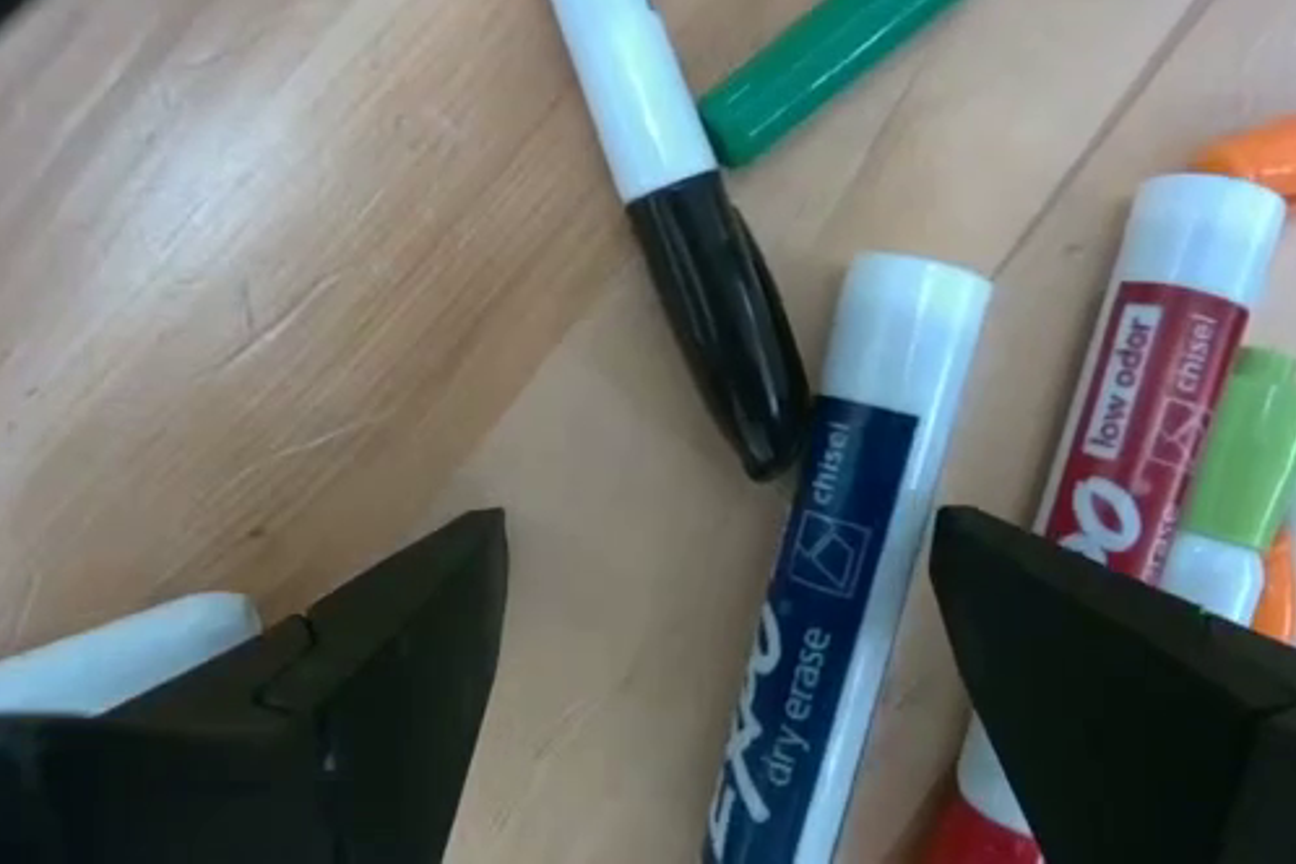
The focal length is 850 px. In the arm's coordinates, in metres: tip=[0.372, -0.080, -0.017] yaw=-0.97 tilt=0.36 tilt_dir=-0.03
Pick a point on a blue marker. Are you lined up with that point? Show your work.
Blue marker: pixel (826, 576)
Going straight down, the gripper lands at: (725, 546)
Gap right in the picture ≈ 0.008 m
Gap up in the picture ≈ -0.001 m
Picture right, in the arm's axes = (cos(yaw), sin(yaw)) = (cos(-0.97), sin(-0.97)) = (0.565, -0.825)
Picture up, in the arm's axes = (-sin(yaw), cos(yaw)) = (0.825, 0.565)
Move = gap right * picture right + gap up * picture up = 0.008 * (0.565, -0.825) + (-0.001) * (0.825, 0.565) = (0.004, -0.007) m
Target = tip + move = (0.372, -0.080) + (0.004, -0.007) = (0.376, -0.087) m
Distance to move = sqrt(0.004^2 + (-0.007)^2) = 0.008 m
Lined up (within 0.02 m)? 0.008 < 0.02, so yes
